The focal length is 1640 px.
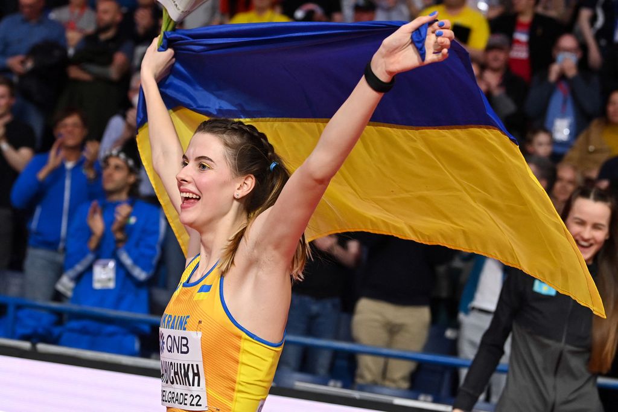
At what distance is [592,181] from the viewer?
40.3 ft

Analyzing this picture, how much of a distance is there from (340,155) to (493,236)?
1.79m

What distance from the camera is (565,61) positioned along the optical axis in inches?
556

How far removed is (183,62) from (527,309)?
1840 millimetres

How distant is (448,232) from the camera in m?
6.20

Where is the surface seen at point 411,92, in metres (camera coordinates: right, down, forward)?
(0.38, -0.42, 6.05)

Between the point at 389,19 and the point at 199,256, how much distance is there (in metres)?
10.3

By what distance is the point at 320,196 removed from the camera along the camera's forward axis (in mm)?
4605

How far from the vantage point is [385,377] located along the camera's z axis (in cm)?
1170

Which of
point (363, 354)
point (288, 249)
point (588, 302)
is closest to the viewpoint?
point (288, 249)

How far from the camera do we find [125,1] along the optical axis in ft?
64.2

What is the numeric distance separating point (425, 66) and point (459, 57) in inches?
9.9

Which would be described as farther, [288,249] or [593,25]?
[593,25]

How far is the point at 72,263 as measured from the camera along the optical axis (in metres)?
12.7

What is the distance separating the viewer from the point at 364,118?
4.33 meters

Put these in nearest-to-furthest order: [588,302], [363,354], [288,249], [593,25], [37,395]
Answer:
[288,249] → [588,302] → [37,395] → [363,354] → [593,25]

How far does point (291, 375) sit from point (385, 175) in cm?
515

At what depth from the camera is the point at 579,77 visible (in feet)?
46.2

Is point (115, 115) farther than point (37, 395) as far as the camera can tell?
Yes

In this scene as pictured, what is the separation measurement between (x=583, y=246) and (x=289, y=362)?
16.2 ft

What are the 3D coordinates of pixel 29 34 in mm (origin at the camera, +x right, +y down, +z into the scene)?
(-2845, -1740, 16656)

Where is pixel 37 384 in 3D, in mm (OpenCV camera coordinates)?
(-1213, 795, 7305)

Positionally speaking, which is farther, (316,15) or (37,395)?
(316,15)
